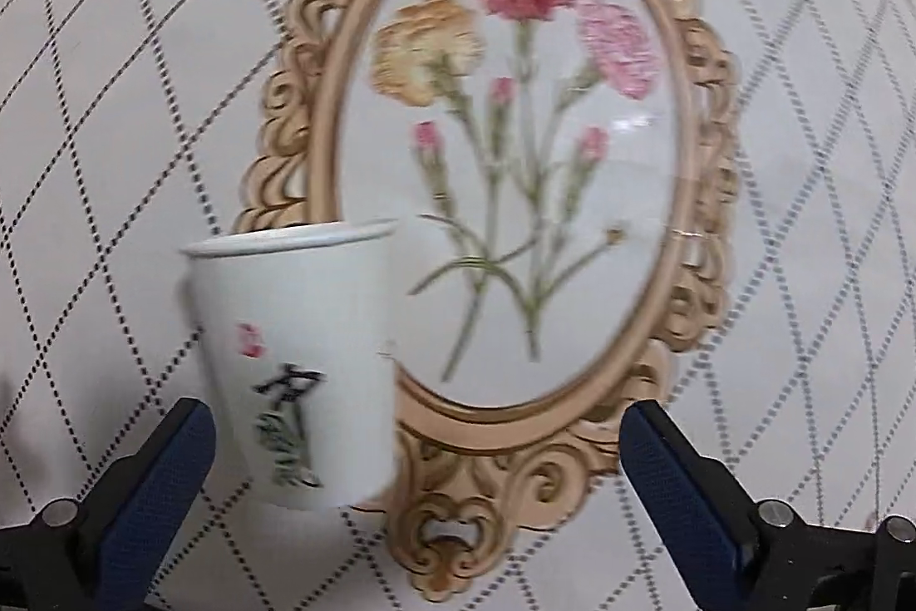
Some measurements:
the white paper cup seen at (293, 305) how wide
Report lengths in cm. 5.5 cm
